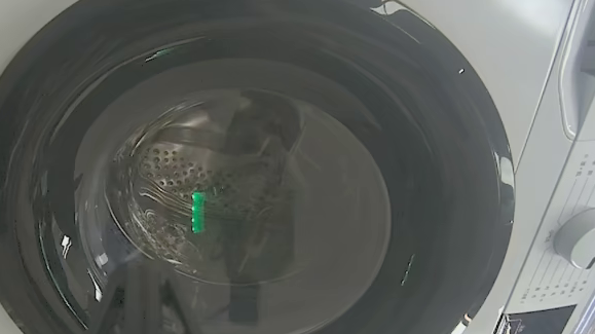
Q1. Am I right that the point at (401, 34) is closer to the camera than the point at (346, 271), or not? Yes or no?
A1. yes

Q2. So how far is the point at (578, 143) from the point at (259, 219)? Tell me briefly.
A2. Around 27 centimeters, point to point.

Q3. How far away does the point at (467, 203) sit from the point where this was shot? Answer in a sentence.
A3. I'd say 46 centimeters.

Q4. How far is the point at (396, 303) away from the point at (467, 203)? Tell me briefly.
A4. ~13 centimeters

